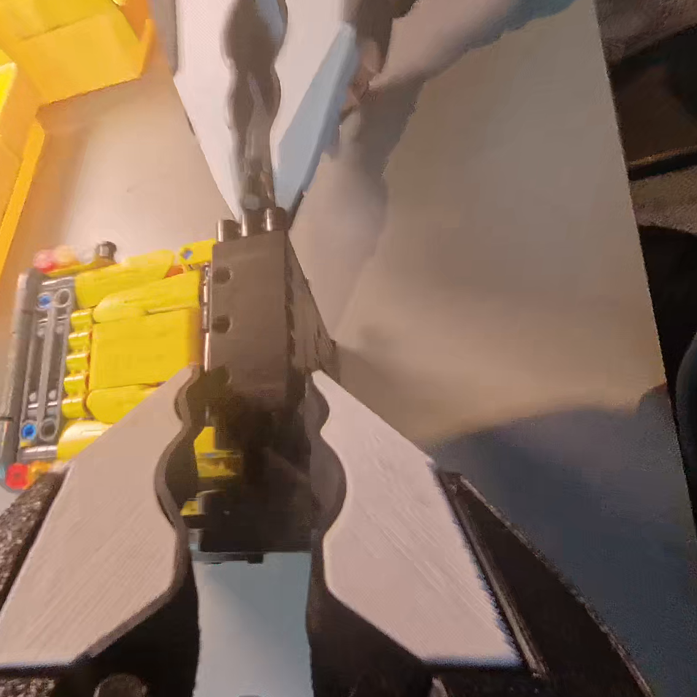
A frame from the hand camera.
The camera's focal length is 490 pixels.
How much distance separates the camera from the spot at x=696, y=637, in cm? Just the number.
17.9
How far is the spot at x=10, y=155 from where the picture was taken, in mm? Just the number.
329
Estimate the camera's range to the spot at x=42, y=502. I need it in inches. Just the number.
3.0
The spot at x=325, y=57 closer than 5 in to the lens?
no
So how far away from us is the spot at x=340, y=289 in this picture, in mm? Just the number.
270
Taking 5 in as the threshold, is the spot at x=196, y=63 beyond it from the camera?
yes
